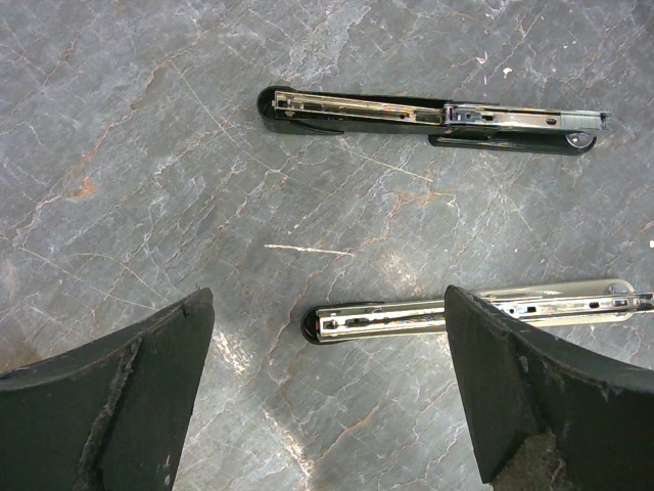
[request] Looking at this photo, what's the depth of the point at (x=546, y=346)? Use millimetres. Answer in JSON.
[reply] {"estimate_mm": 89}
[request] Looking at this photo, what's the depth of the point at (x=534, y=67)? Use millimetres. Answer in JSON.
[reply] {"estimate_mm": 350}
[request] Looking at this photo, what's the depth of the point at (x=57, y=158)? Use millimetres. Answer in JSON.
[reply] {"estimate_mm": 282}
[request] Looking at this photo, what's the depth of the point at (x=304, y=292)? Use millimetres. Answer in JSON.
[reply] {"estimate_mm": 304}
